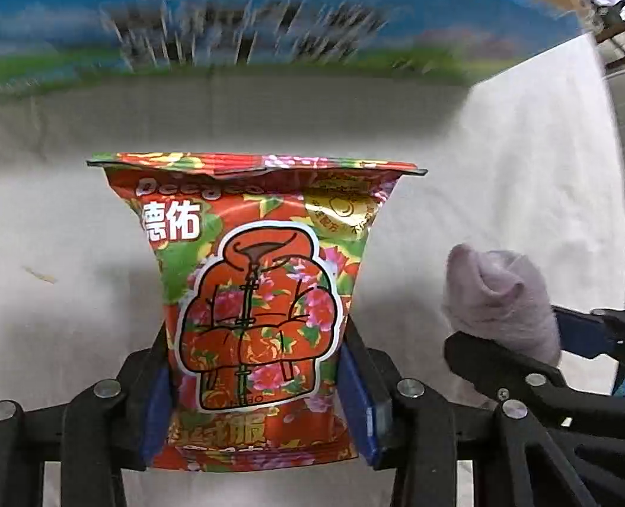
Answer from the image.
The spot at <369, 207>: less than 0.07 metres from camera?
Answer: no
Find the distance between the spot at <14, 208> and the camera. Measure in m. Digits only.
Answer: 0.151
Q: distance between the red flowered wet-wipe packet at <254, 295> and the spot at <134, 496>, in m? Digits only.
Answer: 0.194
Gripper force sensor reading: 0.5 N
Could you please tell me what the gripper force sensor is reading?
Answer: The gripper force sensor is reading 0.5 N.
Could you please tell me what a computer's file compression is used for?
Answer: File compression reduces the amount of storage space a file takes up and makes it quicker to send.
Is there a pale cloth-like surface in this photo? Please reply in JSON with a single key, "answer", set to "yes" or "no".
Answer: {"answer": "yes"}
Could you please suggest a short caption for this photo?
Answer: Robot grippers at work
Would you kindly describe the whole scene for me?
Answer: A black gripper holds a shiny red packet with a floral pattern and a picture of a padded jacket, above a pale, cloth-like surface. To the right, another black gripper is next to a bundled piece of greyish-pink material. A strip with blue and green colouring runs across the top of the view.
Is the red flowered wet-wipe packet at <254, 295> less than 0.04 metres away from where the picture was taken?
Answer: no
